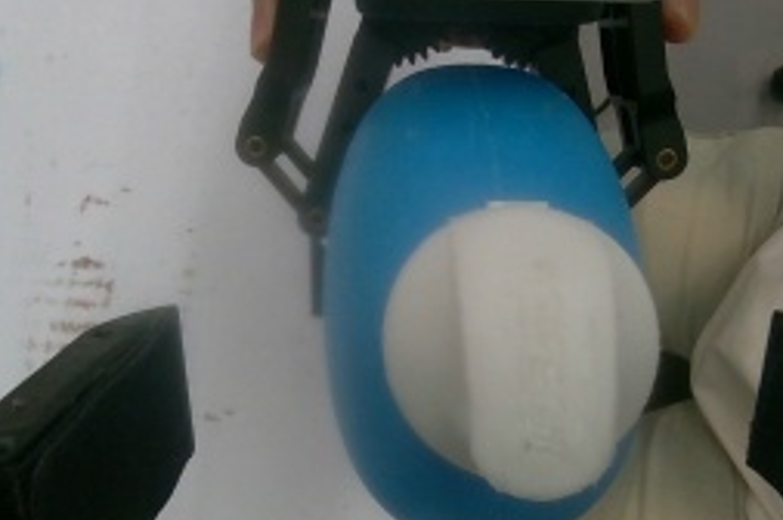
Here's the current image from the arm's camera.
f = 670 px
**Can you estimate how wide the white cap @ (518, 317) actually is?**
Roughly 0.031 m.

